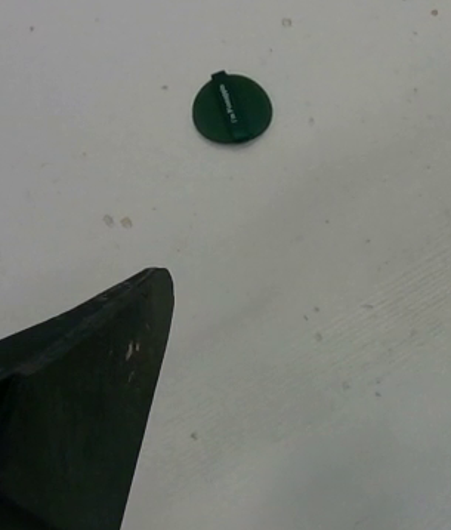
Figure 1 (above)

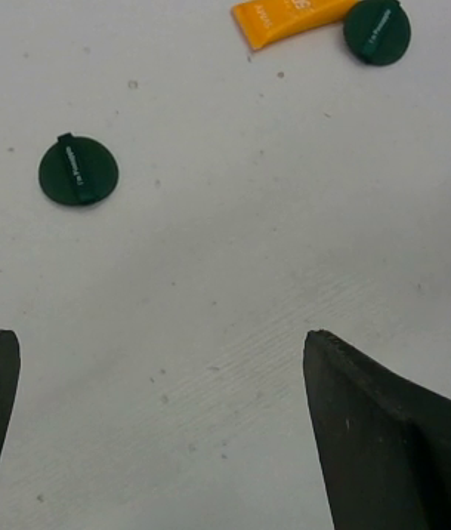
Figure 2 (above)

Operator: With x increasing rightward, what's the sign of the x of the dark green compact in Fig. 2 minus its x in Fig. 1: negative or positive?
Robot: Negative.
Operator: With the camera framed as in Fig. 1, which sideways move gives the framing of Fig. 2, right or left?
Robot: Right.
